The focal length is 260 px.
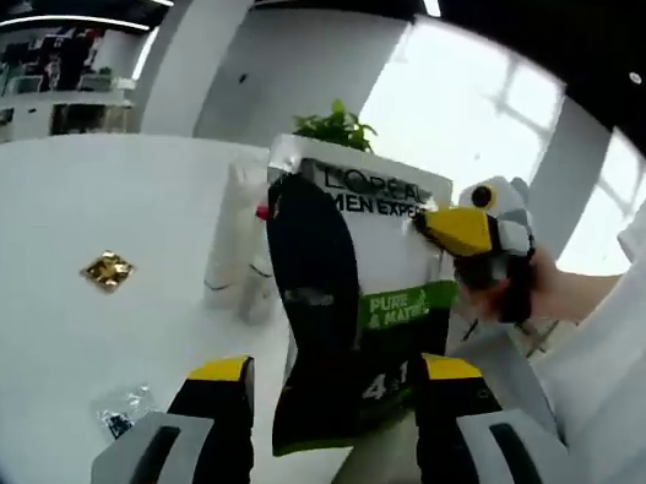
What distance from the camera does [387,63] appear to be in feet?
6.821

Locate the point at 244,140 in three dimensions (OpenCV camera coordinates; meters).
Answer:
(-0.952, -1.237, 2.886)

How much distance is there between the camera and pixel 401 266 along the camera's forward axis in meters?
0.115

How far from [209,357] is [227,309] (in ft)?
0.262

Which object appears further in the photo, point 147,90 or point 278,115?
point 278,115

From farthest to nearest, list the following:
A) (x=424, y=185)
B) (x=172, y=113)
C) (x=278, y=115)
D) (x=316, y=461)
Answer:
(x=278, y=115) → (x=172, y=113) → (x=316, y=461) → (x=424, y=185)

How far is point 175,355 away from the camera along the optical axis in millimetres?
213

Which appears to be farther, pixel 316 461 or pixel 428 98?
pixel 428 98

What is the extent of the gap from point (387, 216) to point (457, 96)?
252.8 centimetres

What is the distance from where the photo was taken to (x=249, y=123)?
110.29 inches

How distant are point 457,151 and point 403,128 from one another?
0.544 metres

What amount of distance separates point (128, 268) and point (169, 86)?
2.605m

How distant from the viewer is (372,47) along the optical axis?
2.096 meters

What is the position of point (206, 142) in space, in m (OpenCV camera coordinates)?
(-0.540, -0.462, 1.057)

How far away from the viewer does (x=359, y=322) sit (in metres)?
0.102

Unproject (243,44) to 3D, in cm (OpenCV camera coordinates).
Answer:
(-105.8, -261.3, 258.0)

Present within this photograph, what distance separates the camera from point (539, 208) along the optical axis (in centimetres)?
172.8

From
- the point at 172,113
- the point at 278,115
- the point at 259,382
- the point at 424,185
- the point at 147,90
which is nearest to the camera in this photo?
the point at 424,185

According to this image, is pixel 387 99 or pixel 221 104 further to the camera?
pixel 221 104

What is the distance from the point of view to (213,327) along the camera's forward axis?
0.270 metres

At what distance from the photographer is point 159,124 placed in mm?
2087

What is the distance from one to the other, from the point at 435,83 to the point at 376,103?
62.2cm

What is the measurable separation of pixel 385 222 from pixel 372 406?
0.087m
